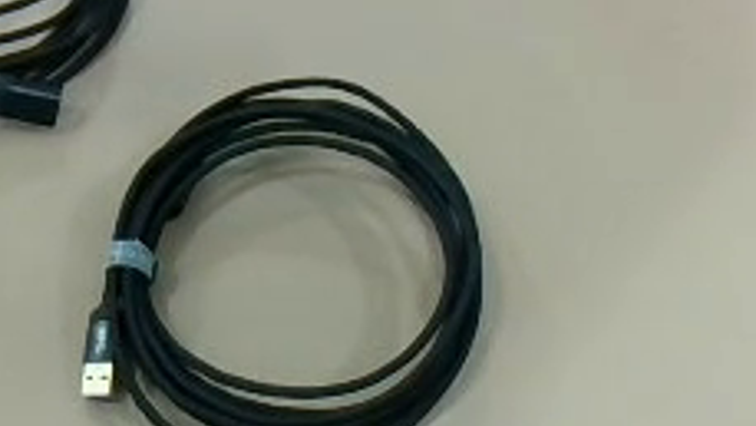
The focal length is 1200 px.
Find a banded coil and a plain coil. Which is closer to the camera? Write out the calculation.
Banded coil: pixel (444, 292), depth ≈ 44.8 cm
Plain coil: pixel (84, 11), depth ≈ 50.5 cm
Depths: 44.8 < 50.5
Answer: banded coil
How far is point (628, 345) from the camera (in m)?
0.47
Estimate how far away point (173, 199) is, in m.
0.46
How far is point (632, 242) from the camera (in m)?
0.48
